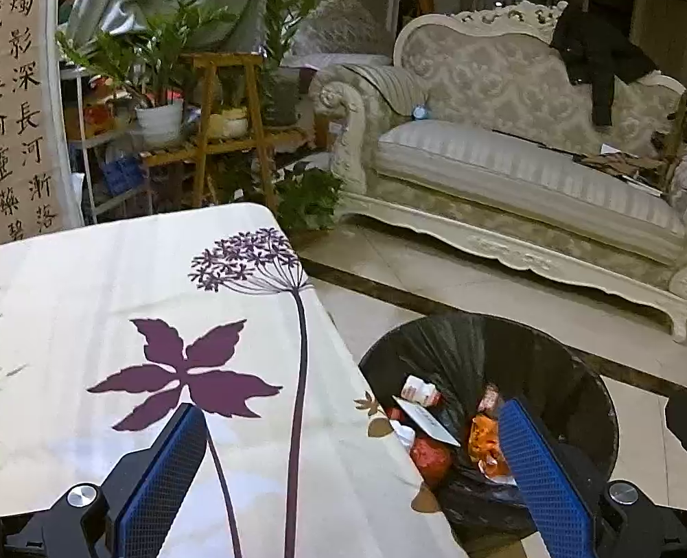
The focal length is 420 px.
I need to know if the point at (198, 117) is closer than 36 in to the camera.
No
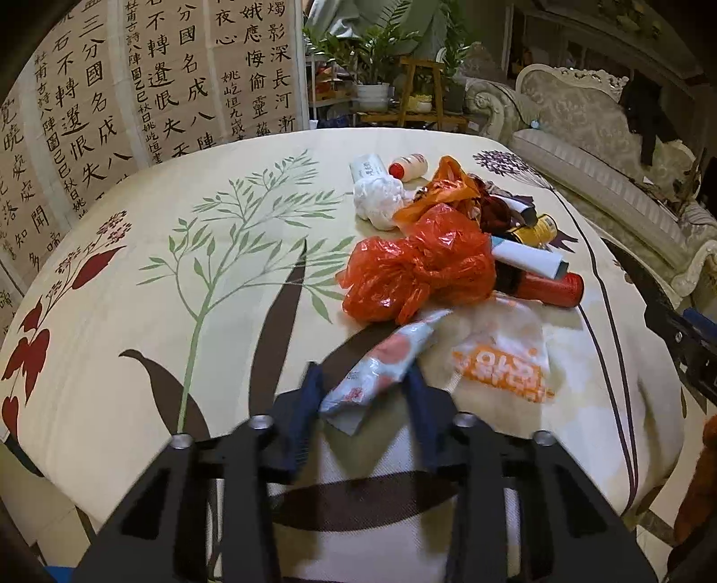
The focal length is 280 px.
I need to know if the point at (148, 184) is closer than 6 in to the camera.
No
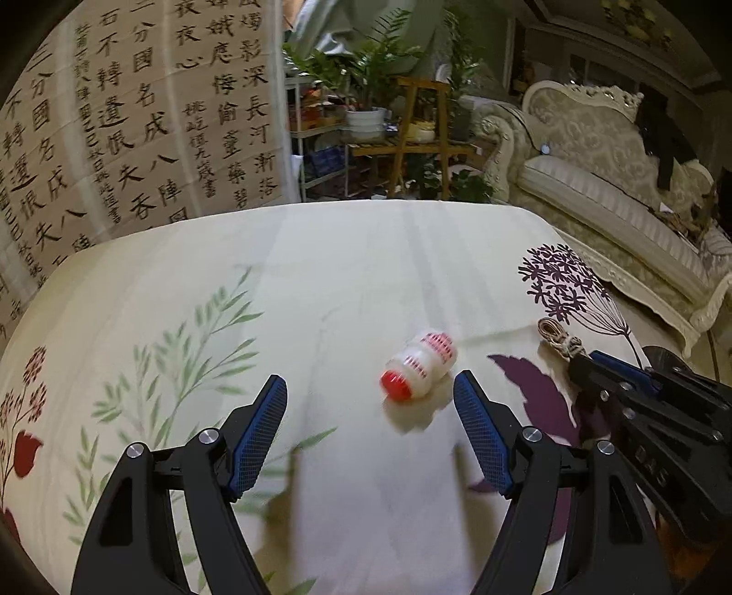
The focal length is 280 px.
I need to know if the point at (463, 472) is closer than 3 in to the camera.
No
